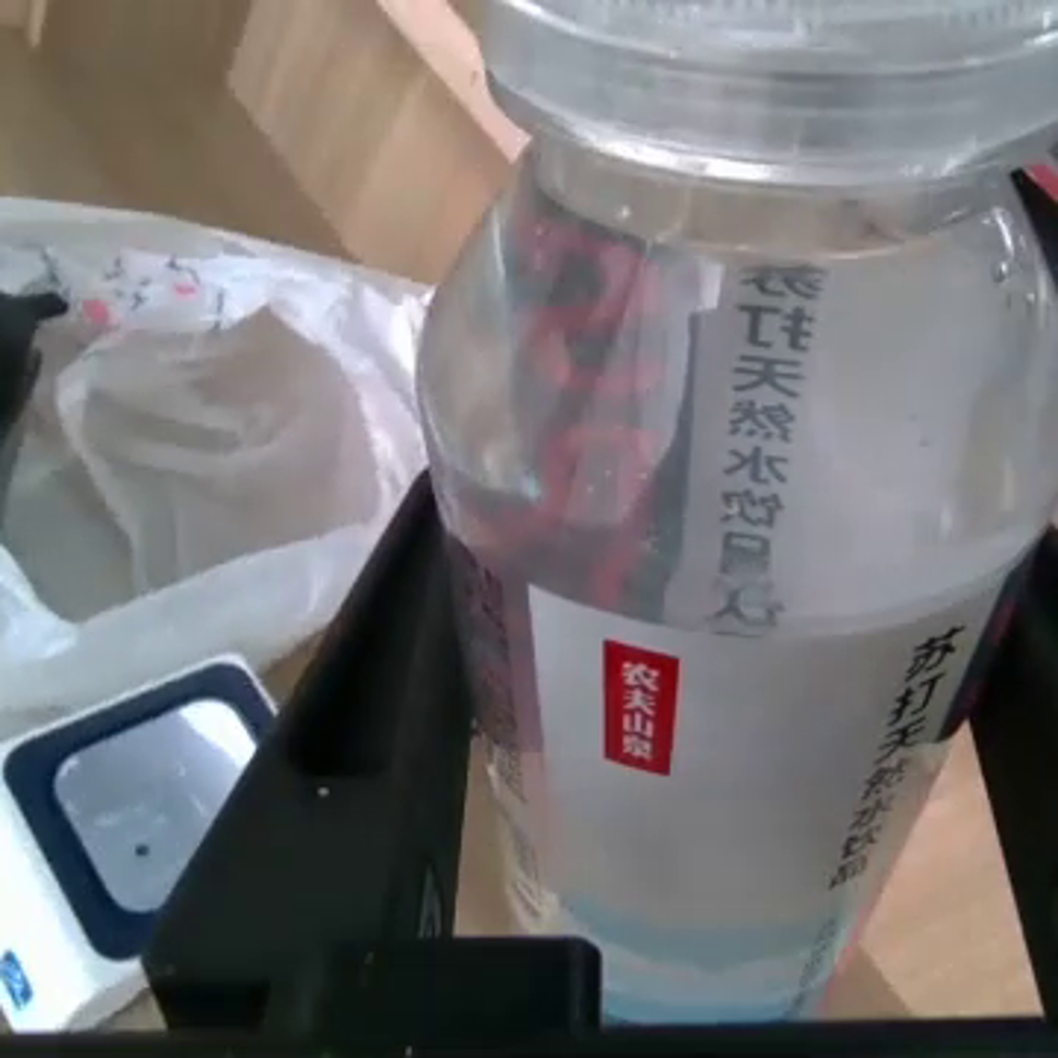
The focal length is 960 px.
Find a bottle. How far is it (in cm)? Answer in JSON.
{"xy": [750, 380], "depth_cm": 7.2}
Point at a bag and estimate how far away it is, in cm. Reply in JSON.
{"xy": [221, 430], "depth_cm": 50.2}
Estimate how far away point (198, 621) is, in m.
0.369
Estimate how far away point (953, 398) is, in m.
0.075
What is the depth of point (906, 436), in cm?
7.4
